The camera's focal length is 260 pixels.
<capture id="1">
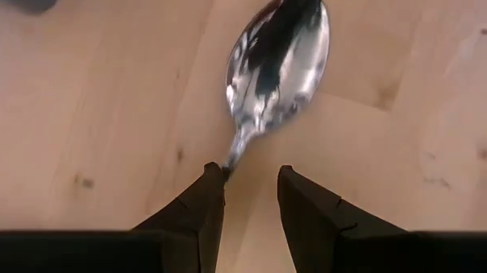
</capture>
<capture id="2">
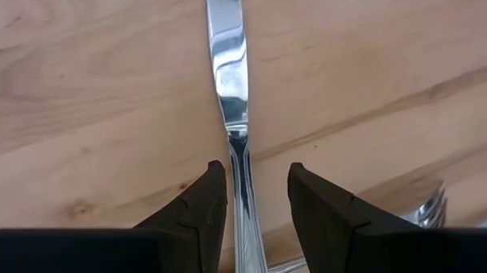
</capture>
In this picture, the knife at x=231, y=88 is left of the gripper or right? left
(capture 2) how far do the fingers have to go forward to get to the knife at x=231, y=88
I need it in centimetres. 4.0 cm
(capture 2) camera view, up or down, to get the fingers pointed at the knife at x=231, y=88 up
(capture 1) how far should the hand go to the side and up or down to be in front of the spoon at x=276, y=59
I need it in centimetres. 0.8 cm right and 4.6 cm up
